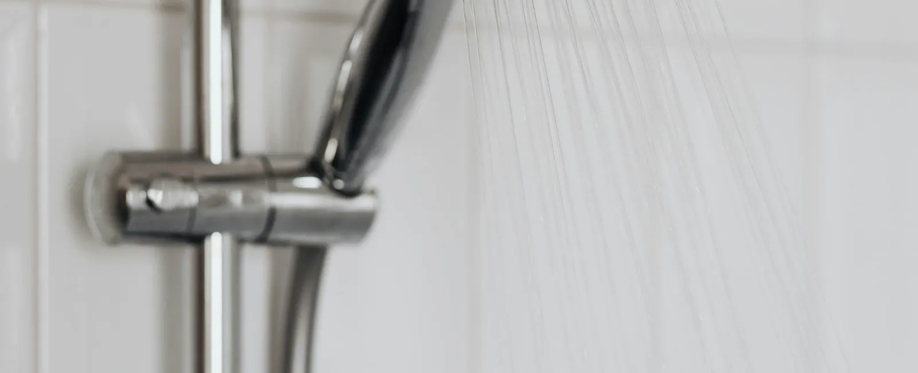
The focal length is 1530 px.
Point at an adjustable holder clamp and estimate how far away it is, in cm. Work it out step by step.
Position in the image: (220, 199)
Edges: (88, 191), (374, 210)
Apparent size = sqrt((374 - 88)^2 + (210 - 191)^2) = 287 px
Actual size ≈ 8.8 cm
Depth = focal length * actual size / apparent size = 1530 * 8.8 / 287 = 46.9 cm
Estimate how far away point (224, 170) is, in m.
0.471
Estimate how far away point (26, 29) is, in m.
0.484
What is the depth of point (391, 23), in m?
0.429
